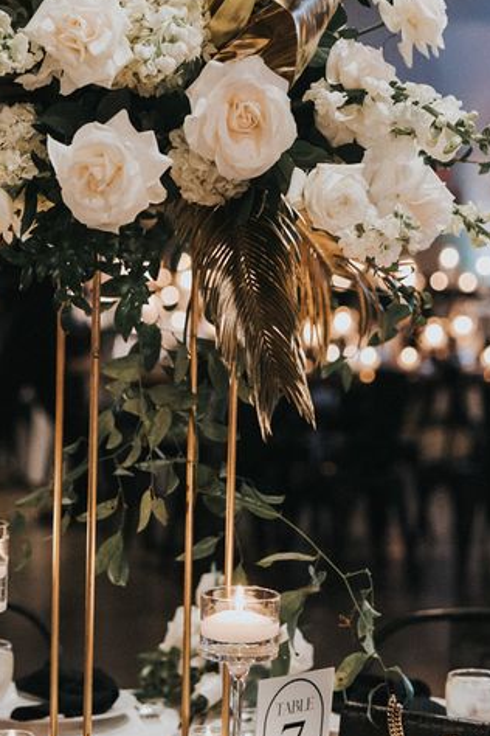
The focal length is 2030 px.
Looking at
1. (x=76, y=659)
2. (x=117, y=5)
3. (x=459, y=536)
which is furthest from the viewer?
(x=459, y=536)

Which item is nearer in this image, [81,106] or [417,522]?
[81,106]

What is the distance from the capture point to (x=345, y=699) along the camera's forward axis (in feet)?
8.39

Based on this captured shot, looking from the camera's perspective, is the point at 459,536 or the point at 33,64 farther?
the point at 459,536

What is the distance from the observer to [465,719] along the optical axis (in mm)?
2504

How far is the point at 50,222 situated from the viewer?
2193 mm

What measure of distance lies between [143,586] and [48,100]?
5910mm

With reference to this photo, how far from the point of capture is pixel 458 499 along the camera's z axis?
8.54 metres

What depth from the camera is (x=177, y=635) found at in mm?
2867

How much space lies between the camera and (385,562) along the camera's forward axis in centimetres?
862

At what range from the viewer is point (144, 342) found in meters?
2.19

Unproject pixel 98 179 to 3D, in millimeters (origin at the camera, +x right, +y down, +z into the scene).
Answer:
(-148, -191, 2051)

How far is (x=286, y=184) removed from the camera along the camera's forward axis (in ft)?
7.16

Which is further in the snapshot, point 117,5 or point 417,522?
point 417,522

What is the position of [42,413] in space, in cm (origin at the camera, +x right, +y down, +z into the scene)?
(-100, 23, 1005)

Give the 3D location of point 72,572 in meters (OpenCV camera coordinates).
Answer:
(-0.71, 0.84, 8.40)

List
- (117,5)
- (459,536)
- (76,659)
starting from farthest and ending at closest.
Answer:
(459,536) > (76,659) > (117,5)

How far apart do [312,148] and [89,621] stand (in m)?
0.61

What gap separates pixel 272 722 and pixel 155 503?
0.29 meters

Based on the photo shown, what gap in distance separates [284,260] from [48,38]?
0.37 metres

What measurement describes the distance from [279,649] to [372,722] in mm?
139

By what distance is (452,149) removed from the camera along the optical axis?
2.21m

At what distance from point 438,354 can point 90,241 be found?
8.78 metres
